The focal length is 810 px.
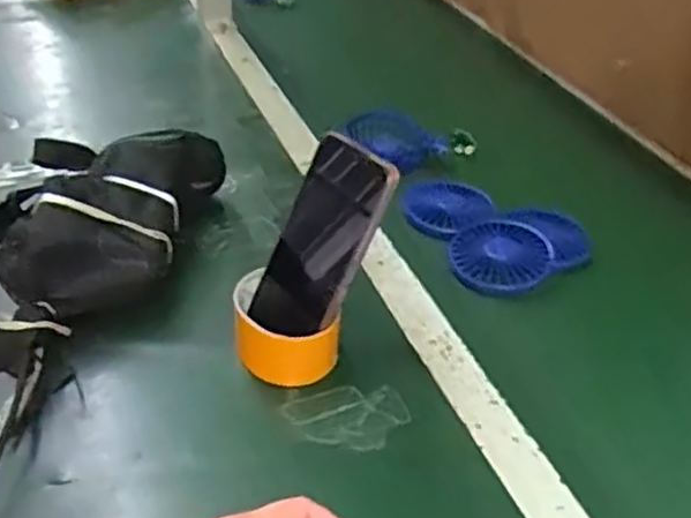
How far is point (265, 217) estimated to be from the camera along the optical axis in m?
0.76

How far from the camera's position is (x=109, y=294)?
23.97 inches

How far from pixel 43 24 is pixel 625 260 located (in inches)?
34.38

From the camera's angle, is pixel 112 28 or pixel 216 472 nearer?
pixel 216 472

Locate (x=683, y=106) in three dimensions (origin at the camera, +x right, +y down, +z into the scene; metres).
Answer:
(0.290, -0.131, 0.723)

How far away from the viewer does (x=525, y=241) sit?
72.0 cm

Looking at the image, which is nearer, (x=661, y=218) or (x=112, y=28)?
(x=661, y=218)

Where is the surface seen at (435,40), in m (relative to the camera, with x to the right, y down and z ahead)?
(0.121, -0.296, 1.114)

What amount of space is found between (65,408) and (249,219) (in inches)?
10.54

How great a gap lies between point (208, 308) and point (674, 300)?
39.1cm

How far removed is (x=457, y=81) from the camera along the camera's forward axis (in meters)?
1.17

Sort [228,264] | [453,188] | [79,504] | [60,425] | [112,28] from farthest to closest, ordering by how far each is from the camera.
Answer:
1. [112,28]
2. [453,188]
3. [228,264]
4. [60,425]
5. [79,504]

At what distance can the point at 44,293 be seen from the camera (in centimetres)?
59.4

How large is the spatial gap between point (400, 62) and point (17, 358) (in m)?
0.72

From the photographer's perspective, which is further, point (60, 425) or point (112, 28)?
point (112, 28)

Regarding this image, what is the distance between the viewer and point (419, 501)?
500mm

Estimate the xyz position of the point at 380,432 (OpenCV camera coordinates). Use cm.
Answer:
(2.3, 11.7, 55.1)

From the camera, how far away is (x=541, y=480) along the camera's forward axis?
20.72 inches

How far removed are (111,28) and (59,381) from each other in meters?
0.73

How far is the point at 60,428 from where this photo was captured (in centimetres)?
53.7

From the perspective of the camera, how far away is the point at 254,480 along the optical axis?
1.690 ft

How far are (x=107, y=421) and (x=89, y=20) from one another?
832 millimetres

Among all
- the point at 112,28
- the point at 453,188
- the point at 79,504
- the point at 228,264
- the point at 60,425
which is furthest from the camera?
the point at 112,28
